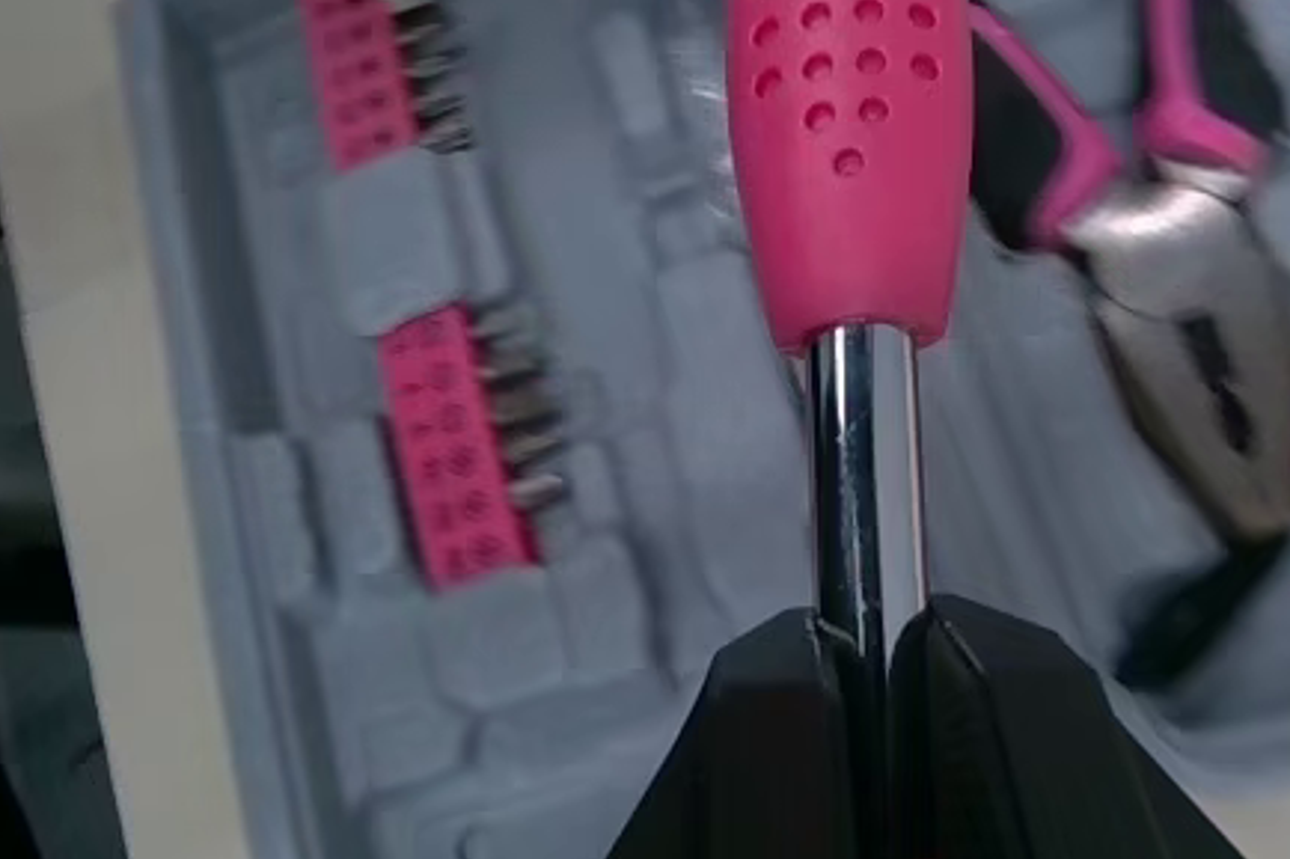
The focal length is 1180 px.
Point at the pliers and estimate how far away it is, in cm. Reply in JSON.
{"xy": [1190, 301], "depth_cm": 17.3}
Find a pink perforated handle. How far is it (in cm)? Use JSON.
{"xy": [848, 34], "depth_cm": 9.9}
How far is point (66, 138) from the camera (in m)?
0.232
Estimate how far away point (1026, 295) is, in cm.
17.9
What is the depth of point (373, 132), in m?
0.203
